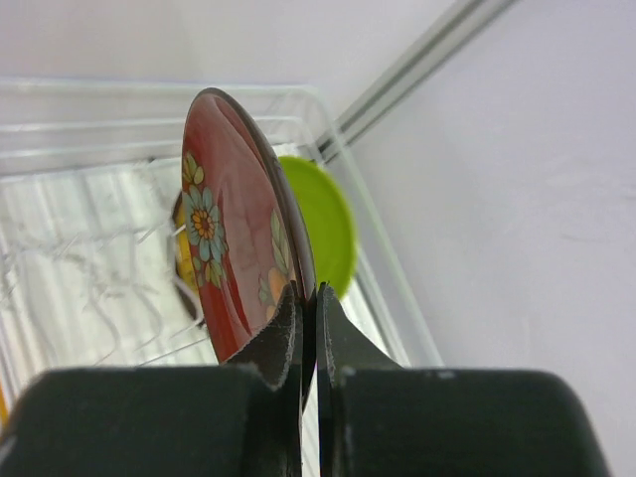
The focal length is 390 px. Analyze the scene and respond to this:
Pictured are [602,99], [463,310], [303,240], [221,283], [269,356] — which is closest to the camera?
[269,356]

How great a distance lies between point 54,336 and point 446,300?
40.3 cm

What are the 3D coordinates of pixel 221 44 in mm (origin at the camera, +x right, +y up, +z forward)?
(-69, 142, 280)

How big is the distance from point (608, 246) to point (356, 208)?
0.293m

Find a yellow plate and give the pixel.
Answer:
(184, 263)

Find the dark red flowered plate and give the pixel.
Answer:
(229,238)

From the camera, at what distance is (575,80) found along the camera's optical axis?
12.63 inches

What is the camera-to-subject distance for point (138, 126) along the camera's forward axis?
12.67 inches

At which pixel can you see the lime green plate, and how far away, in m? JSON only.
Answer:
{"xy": [323, 224], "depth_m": 0.335}

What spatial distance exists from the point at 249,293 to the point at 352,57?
28.1 cm

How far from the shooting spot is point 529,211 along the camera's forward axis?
14.81 inches

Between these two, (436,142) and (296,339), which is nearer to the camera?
(296,339)

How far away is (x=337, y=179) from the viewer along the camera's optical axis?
1.819 feet

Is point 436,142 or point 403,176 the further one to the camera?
point 403,176

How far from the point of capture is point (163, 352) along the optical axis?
334 millimetres

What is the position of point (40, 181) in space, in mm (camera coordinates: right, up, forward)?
(-235, 49, 327)

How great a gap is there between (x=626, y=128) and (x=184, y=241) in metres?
0.390

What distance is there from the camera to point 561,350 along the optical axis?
0.386m

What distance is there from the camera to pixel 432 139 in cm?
43.2

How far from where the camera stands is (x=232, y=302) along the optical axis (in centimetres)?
20.5

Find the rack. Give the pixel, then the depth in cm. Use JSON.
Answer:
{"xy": [79, 129], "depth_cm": 29.4}
